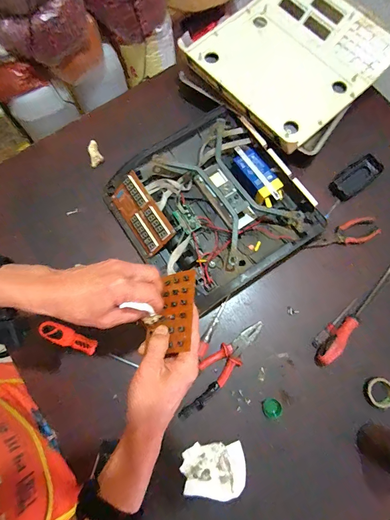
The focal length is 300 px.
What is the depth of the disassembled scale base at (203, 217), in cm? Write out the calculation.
Edge pixels: (139, 255), (283, 161)
Actual span parallel to the image plane ≈ 33.2 cm
Span in the image = √((283 − 139)² + (255 − 161)²) = 172 px
Distance = focal length × actual span / span in the image = 300 × 33.2 / 172 = 57.9 cm
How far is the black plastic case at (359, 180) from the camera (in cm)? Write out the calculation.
Edge pixels: (333, 196), (378, 160)
Actual span parallel to the image plane ≈ 12.0 cm
Span in the image = √((378 − 333)² + (196 − 160)²) = 58 px
Distance = focal length × actual span / span in the image = 300 × 12.0 / 58 = 62.1 cm
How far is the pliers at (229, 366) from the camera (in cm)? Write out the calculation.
Edge pixels: (262, 325), (178, 415)
Actual span parallel to the image plane ≈ 21.7 cm
Span in the image = √((262 − 178)² + (415 − 325)²) = 123 px
Distance = focal length × actual span / span in the image = 300 × 21.7 / 123 = 52.9 cm
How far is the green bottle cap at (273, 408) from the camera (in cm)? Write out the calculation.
Edge pixels: (272, 398), (272, 419)
Actual span parallel to the image plane ≈ 3.7 cm
Span in the image = 419 − 398 = 21 px
Distance = focal length × actual span / span in the image = 300 × 3.7 / 21 = 52.9 cm
